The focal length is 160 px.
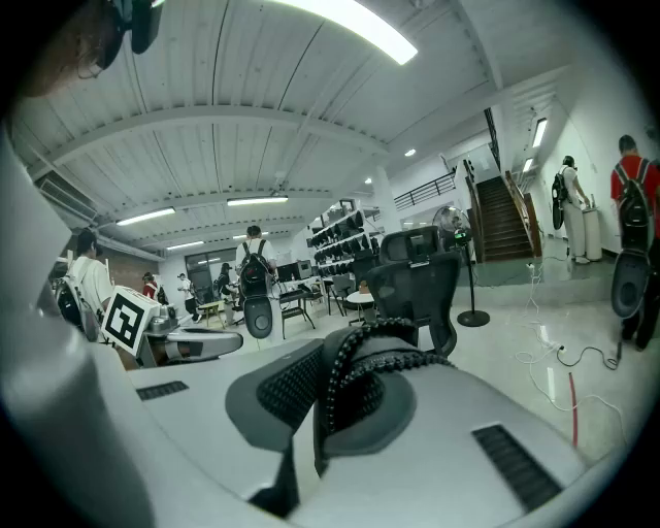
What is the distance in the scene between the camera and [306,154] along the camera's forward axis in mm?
2272

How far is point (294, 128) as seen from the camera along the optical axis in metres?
1.483

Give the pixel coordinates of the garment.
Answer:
(361, 345)

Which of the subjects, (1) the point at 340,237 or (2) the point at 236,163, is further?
(1) the point at 340,237

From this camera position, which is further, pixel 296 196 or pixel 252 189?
pixel 296 196

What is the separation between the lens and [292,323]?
3.038 m

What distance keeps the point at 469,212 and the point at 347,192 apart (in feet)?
9.945

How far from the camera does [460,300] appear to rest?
6.844 feet

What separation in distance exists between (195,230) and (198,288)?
2167 mm

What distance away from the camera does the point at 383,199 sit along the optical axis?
2.693 meters

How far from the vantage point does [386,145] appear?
230.6 centimetres

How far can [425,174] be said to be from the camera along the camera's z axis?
6084 millimetres

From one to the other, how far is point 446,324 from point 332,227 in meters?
2.887

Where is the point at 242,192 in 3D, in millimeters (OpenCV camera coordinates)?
(-1837, -1497, 2896)

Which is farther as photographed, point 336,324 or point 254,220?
point 254,220

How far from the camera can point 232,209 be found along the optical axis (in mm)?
3561

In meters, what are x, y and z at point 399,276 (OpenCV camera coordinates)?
(0.359, 0.073, 0.755)

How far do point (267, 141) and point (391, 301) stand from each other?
8.157ft
